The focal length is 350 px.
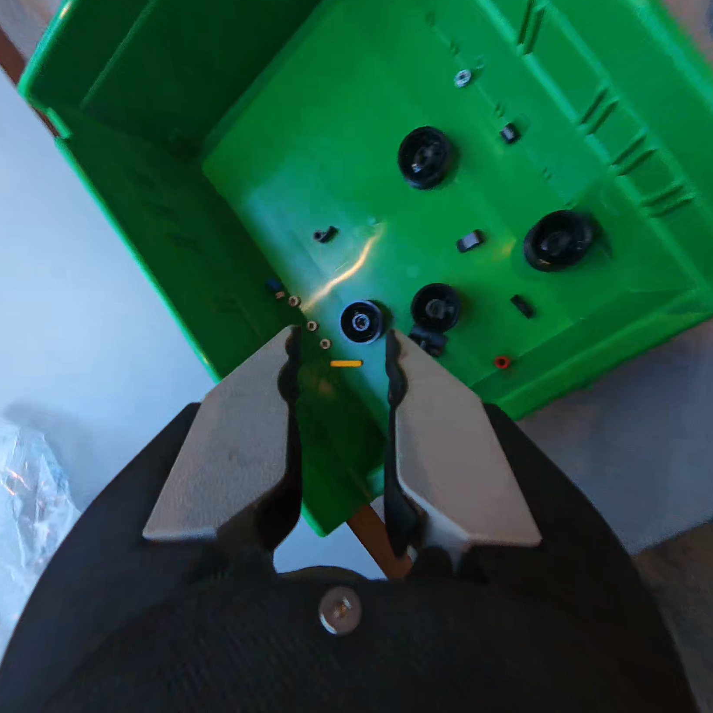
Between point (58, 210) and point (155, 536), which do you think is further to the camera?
point (58, 210)

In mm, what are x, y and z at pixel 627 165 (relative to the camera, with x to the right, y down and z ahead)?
(115, -81, 156)

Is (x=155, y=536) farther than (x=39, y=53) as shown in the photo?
No

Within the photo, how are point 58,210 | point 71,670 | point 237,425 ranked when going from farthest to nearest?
point 58,210
point 237,425
point 71,670

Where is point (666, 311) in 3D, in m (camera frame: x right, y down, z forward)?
(0.143, -0.020, 0.168)

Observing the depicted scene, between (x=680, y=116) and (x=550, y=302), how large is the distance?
0.108m

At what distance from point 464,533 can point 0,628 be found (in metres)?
0.311

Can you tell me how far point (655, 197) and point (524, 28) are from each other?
3.62 inches

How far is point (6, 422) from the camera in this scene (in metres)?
0.240

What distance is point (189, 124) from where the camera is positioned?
24.8 cm

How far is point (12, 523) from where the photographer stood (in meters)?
0.219

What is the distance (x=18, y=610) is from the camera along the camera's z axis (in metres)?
0.208

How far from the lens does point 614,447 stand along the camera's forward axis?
8.84 inches

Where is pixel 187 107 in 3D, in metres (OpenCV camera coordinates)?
(-0.114, -0.168, 0.238)

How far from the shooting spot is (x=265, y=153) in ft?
0.837

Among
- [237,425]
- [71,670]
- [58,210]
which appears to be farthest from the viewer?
[58,210]

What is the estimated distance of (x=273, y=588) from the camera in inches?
2.00

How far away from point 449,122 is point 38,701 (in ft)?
0.914

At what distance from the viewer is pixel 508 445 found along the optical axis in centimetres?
8.2

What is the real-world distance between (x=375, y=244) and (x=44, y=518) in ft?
0.933

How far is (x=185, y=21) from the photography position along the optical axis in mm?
197

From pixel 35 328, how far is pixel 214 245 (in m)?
0.158

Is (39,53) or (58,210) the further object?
(58,210)
